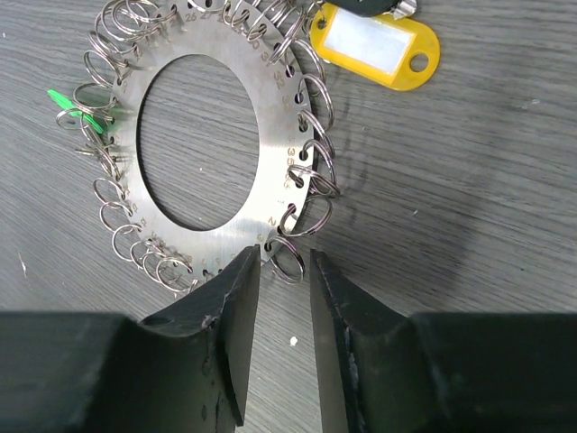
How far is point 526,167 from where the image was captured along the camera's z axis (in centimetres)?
10.8

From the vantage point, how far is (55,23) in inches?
8.86

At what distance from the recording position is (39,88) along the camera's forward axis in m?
0.25

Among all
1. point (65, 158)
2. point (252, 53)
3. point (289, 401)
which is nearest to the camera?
point (252, 53)

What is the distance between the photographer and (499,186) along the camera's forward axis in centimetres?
11.2

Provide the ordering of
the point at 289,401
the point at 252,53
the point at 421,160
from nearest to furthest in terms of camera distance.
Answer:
the point at 421,160, the point at 252,53, the point at 289,401

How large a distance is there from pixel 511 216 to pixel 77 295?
0.931ft

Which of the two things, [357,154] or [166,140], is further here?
[166,140]

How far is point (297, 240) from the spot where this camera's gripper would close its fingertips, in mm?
11

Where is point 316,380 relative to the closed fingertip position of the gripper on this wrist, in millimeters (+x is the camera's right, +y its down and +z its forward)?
(15, 58, 12)

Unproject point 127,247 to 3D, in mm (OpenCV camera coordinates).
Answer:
(-103, 20, 223)

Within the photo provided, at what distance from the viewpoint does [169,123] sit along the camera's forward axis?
0.608 ft

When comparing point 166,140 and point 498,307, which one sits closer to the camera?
point 498,307

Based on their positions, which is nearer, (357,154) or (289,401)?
(357,154)

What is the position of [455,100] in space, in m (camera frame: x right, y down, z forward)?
(0.054, -0.038, 0.115)

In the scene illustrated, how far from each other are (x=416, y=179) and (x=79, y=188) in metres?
0.22

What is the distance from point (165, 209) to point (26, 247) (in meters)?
0.19

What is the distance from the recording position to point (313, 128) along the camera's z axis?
140 mm

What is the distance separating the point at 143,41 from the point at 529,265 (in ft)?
0.66

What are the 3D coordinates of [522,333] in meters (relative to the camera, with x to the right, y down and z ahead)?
(0.022, 0.011, 0.034)

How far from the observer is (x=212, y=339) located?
0.200 feet

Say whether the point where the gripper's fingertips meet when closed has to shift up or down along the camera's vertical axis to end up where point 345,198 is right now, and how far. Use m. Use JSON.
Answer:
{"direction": "up", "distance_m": 0.025}

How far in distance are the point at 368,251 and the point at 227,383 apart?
0.08 meters

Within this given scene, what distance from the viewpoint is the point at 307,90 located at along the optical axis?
0.14 m

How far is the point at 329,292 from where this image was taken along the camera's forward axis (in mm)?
95

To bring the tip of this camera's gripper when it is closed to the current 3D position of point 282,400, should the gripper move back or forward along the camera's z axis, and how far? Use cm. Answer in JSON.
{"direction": "forward", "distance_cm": 2.5}

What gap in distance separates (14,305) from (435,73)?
0.40m
